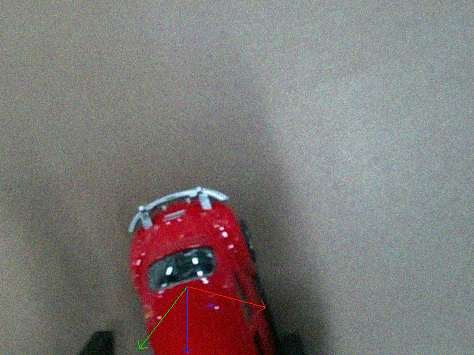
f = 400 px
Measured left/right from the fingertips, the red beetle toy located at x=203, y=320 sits 0.3 centimetres right.
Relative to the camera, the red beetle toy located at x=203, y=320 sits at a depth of 12.9 centimetres.
